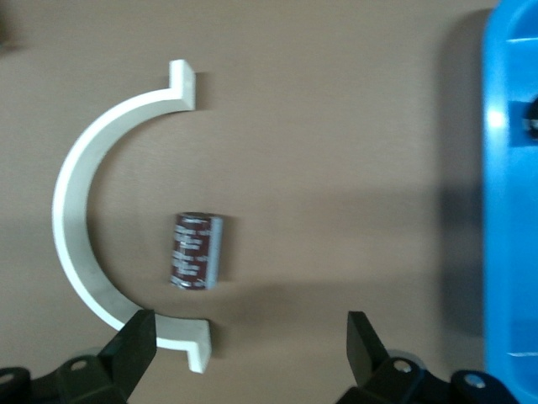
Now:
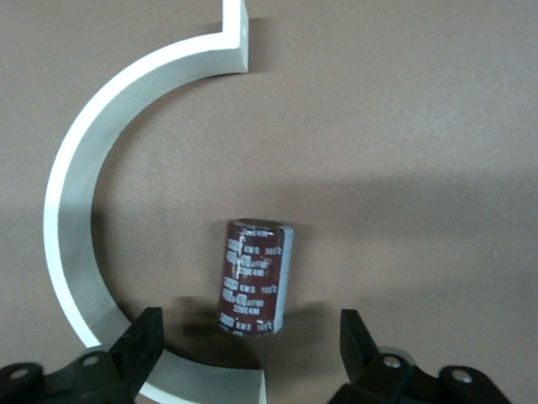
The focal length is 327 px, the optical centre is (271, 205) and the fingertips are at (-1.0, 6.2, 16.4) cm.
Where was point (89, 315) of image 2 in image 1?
[93, 290]
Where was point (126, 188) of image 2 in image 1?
[110, 191]
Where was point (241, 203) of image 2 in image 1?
[190, 201]
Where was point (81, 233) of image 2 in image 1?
[80, 228]
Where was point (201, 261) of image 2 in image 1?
[162, 241]
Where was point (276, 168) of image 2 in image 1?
[215, 177]
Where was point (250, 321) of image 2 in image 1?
[190, 280]
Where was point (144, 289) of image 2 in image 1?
[125, 264]
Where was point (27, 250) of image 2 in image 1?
[42, 248]
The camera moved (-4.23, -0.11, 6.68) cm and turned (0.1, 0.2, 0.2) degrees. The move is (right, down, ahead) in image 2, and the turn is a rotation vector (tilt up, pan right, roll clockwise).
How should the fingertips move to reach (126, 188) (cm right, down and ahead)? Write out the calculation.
Match in image 1: (110, 191)
Lens distortion: small, but the parallax is too slight for a reliable depth
Estimated depth ~ 16.0 cm
Right of the camera = (x - centre x) * depth / focal length = (126 - 271) * 16.0 / 327 = -7.1 cm
Down from the camera = (y - centre y) * depth / focal length = (188 - 205) * 16.0 / 327 = -0.8 cm
From the fingertips = (right, down, depth) - fingertips = (-7.1, -0.8, 16.0) - (-1.0, 6.2, 16.4) = (-6.1, -7.0, -0.4) cm
Between the fingers? no
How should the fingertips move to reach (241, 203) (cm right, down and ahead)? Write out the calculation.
Match in image 1: (190, 201)
Lens distortion: small
With the camera's turn undone = (190, 201) rotated by (-0.1, -0.2, -0.2) degrees = (189, 202)
Parallax in x = 189 - 241 = -52 px
Pixels from centre = 189 - 271 = -82 px
Depth = (focal length * move right - pixels from centre * move ahead) / parallax = (327 * (-4.23) - (-82) * 6.68) / (-52) = (-1383.21 - (-547.76)) / (-52) = -835.45 / (-52) = 16.1 cm
Right of the camera = (x - centre x) * depth / focal length = (241 - 271) * 16.1 / 327 = -1.5 cm
Down from the camera = (y - centre y) * depth / focal length = (203 - 205) * 16.1 / 327 = -0.1 cm
From the fingertips = (right, down, depth) - fingertips = (-1.5, -0.1, 16.1) - (-1.0, 6.2, 16.4) = (-0.5, -6.3, -0.3) cm
Between the fingers? no
